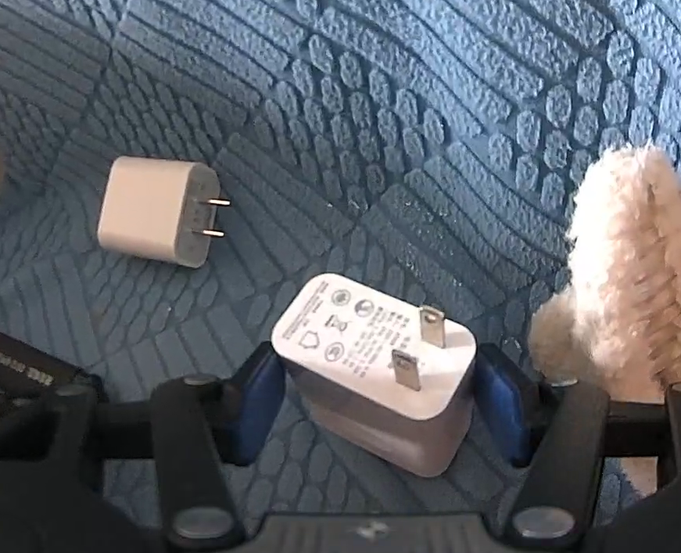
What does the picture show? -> A black gripper with blue pads is around a white plug adapter above a blue textured fabric surface, with another white plug, a fluffy cream-coloured object and part of a black object nearby.
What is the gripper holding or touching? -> A white two-prong plug adapter
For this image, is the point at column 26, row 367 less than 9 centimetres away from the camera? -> No.
